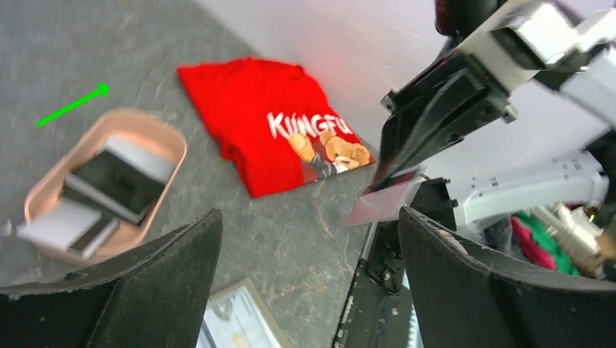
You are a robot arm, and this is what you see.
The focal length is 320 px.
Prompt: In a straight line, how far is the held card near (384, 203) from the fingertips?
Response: about 4.5in

